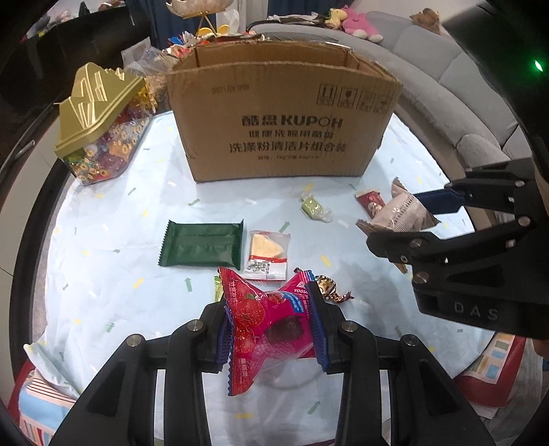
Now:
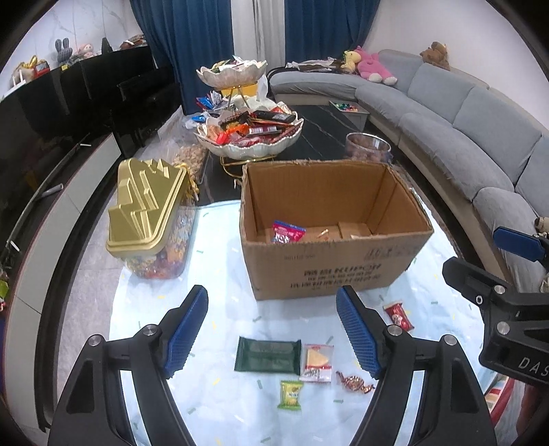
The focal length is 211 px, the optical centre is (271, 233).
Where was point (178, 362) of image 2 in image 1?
on the gripper
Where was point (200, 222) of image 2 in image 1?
[153, 126]
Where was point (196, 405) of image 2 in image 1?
[114, 318]
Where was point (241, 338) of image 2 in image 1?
[171, 222]
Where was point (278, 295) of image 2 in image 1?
[220, 171]
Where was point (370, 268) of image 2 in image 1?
[329, 124]
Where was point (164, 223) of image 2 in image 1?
[109, 111]
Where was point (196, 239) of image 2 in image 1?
[145, 141]
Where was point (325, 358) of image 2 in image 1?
[277, 248]
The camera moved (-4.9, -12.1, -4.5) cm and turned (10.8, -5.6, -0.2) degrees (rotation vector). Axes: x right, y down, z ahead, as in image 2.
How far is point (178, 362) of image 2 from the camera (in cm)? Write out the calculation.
In image 1: it moves with the camera, so can't triangulate
Estimated depth ~ 6.7 cm
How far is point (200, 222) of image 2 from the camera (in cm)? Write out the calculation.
In image 1: (153, 126)
Lens distortion: too large to triangulate
Estimated depth ~ 43.2 cm
